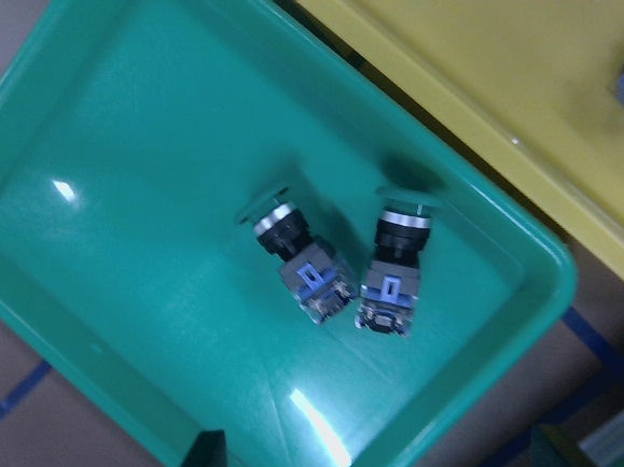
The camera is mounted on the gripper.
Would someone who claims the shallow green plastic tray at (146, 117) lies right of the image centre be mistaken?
Yes
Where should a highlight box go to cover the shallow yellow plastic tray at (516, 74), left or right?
Right
